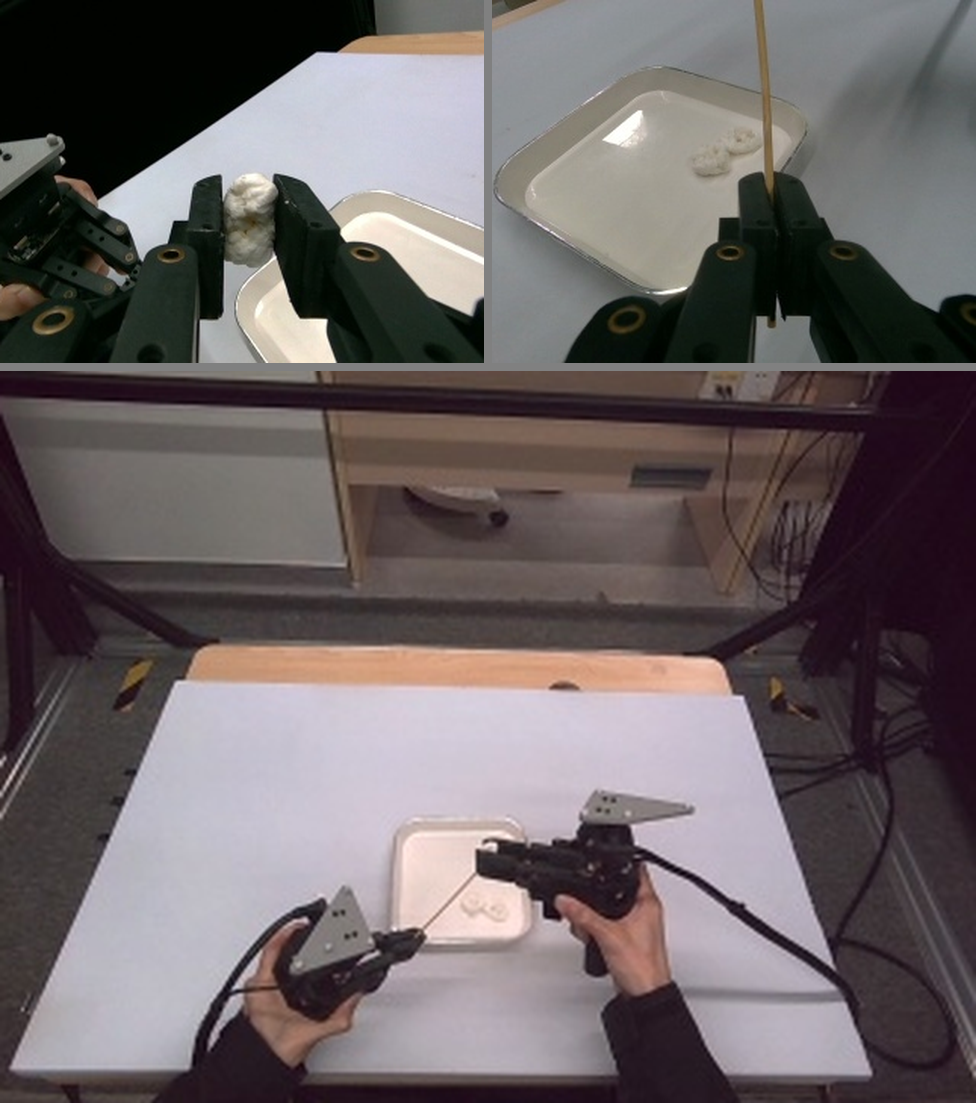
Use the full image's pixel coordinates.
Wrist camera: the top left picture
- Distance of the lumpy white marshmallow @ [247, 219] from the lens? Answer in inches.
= 3.7
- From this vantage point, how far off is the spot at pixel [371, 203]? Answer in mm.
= 266
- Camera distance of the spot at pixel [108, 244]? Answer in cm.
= 19.8
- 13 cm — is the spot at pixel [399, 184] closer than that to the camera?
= no
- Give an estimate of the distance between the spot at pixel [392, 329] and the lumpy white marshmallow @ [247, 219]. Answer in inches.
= 2.0
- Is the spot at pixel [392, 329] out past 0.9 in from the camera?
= yes
